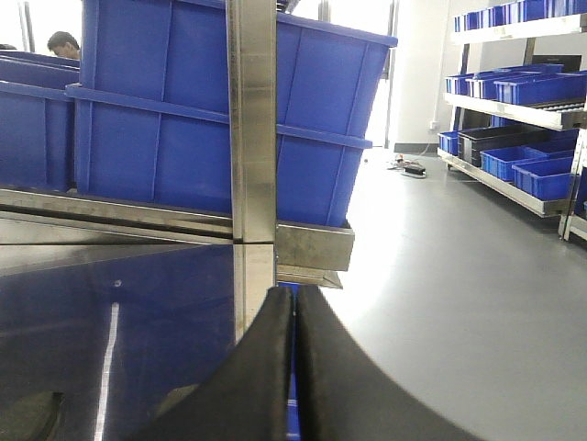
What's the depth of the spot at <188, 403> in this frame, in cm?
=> Its depth is about 6.7 centimeters.
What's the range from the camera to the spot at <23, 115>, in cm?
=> Close to 72.3 centimeters.
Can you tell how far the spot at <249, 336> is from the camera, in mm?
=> Roughly 88 millimeters.
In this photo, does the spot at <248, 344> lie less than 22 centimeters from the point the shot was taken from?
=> Yes.
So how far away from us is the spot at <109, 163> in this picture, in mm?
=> That's 717 millimeters.
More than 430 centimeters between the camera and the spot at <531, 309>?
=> No.
